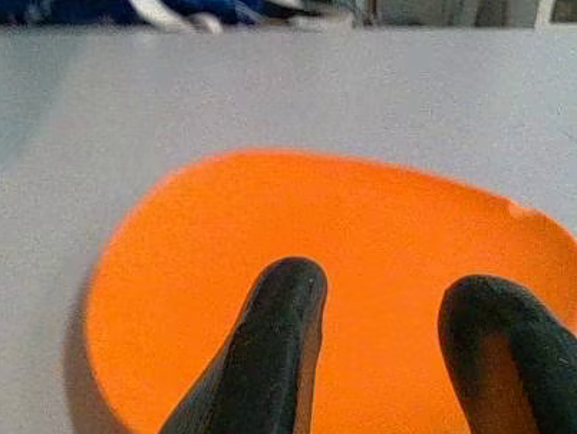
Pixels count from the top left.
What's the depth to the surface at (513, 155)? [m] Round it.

0.42 m.

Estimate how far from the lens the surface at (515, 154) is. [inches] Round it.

Somewhere near 16 in.

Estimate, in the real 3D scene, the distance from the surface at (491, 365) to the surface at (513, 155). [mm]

Approximately 371 mm.

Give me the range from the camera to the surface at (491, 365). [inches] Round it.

Its depth is about 3 in.

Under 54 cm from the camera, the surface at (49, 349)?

Yes.

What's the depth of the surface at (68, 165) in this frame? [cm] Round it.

About 40 cm from the camera.

